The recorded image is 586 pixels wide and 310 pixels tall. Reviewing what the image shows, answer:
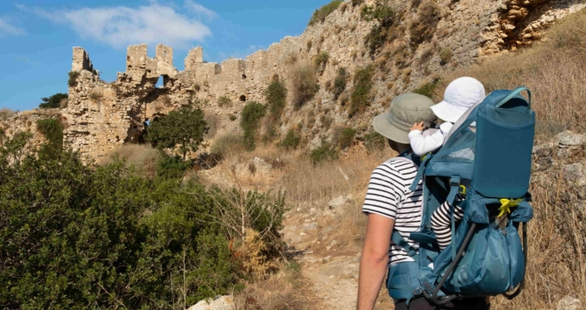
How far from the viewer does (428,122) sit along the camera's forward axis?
2170 millimetres

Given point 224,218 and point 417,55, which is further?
point 417,55

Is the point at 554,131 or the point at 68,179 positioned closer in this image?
the point at 68,179

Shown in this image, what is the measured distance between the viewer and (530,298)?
3.74m

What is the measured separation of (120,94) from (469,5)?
50.3 feet

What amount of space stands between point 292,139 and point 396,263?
15.6 meters

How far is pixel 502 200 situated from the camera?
1.72 meters

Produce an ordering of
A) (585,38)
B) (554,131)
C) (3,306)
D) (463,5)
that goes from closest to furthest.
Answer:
(3,306), (554,131), (585,38), (463,5)

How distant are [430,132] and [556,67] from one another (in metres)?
6.44

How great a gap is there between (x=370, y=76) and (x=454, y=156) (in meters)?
13.7

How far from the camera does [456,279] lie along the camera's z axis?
1.76m

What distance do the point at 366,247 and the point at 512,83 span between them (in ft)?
22.6

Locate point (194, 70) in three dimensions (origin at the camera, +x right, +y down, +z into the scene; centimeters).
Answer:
(-504, -433, 2342)

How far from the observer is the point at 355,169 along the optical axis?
10.7 metres

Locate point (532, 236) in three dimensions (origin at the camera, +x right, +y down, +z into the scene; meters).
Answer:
(2.19, 0.75, 4.22)

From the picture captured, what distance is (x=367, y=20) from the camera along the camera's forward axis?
52.6 ft

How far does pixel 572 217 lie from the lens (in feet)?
12.8

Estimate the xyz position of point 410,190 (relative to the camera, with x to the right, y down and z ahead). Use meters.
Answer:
(0.50, 0.15, 1.95)

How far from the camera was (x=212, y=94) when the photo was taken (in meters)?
22.9

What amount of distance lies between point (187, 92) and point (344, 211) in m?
16.7

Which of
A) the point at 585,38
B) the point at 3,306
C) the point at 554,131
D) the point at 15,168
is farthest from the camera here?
the point at 585,38

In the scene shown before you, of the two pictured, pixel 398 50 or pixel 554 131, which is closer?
pixel 554 131

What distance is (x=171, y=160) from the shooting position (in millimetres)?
16955
